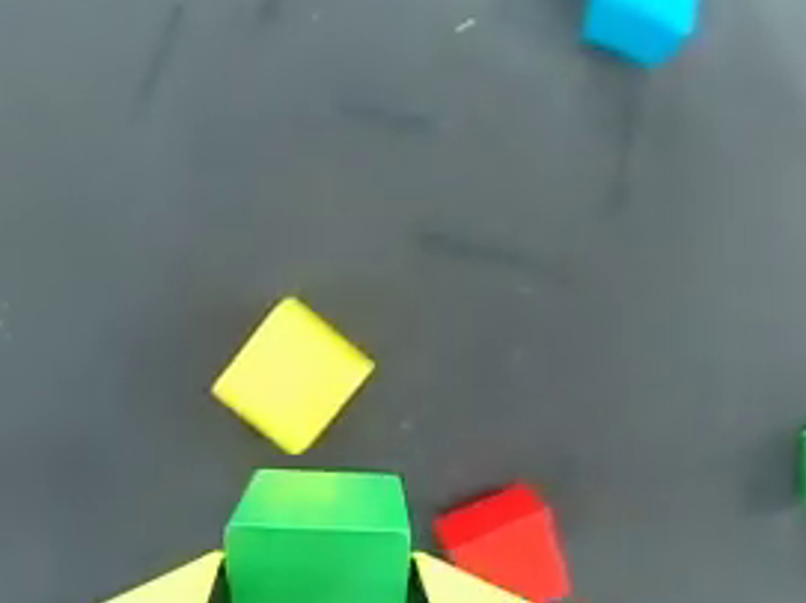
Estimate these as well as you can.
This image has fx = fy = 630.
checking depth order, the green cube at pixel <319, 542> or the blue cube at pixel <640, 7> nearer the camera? the green cube
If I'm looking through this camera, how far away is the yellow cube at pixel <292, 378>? 167mm
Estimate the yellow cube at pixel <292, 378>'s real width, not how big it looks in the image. 32mm
